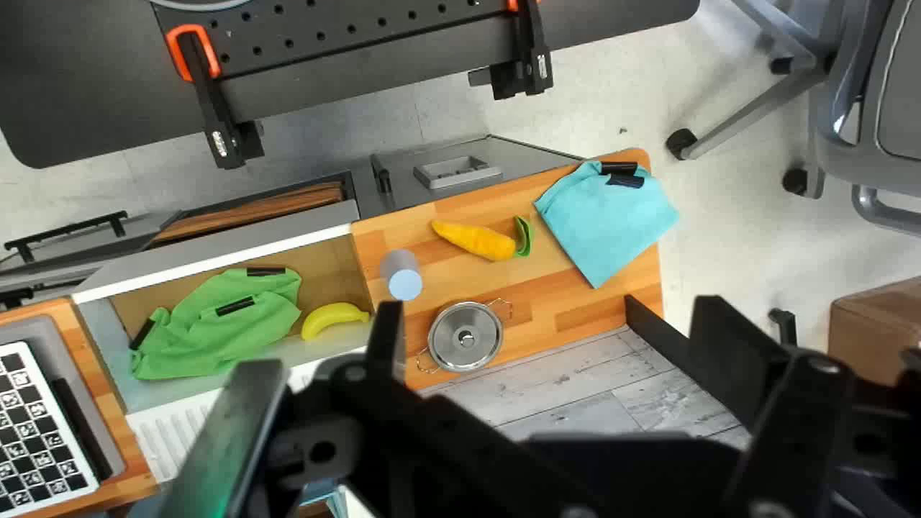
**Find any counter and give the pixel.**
(538, 294)

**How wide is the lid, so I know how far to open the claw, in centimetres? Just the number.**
10.0

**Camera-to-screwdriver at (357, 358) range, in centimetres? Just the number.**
no screwdriver in view

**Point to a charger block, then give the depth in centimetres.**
charger block not visible

